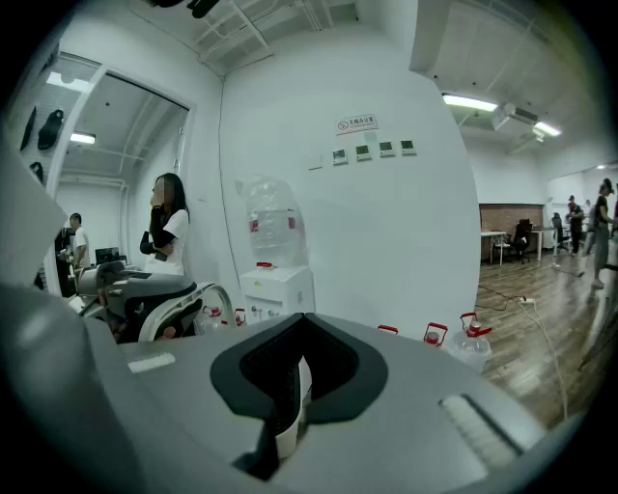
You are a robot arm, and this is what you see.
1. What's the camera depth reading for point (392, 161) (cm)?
64.4 cm.
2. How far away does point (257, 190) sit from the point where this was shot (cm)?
Roughly 63.3 cm.
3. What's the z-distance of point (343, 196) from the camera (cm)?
Around 75.3 cm.
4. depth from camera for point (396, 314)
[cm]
Approximately 69.9 cm.
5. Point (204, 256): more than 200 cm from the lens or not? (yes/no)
No
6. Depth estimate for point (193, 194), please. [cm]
Approximately 96.1 cm.
